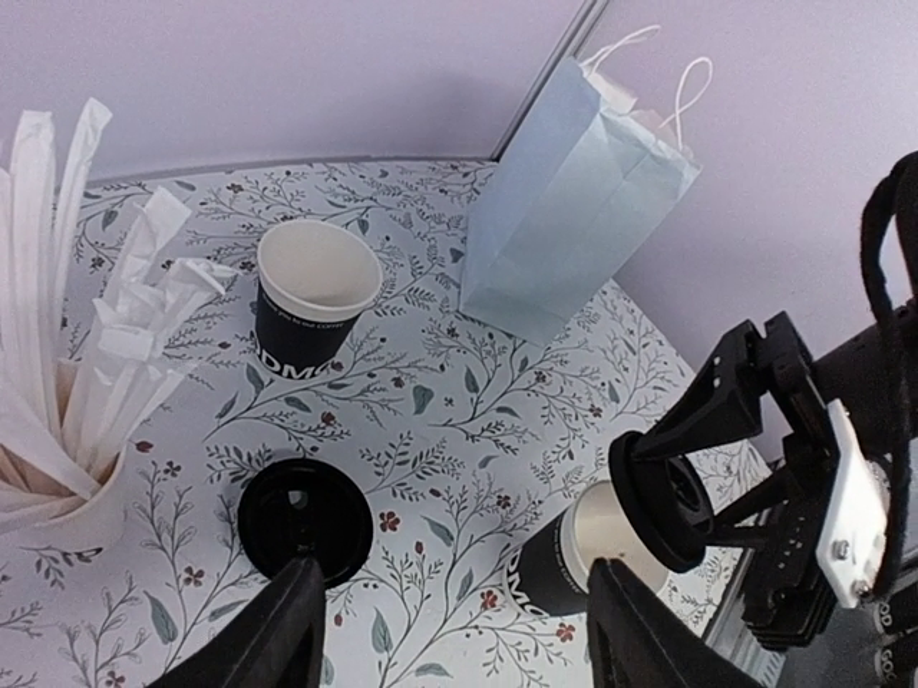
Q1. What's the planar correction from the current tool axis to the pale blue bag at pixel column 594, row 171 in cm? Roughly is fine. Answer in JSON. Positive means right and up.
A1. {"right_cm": 12, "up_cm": 5}

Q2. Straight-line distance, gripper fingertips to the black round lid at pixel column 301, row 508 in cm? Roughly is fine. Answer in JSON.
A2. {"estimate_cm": 25}

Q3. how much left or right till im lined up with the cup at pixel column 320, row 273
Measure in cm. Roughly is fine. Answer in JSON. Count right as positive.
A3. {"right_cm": -10}

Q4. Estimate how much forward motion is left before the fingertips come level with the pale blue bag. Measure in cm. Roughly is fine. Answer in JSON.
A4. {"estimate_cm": 35}

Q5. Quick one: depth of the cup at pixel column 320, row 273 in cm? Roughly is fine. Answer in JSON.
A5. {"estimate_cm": 36}

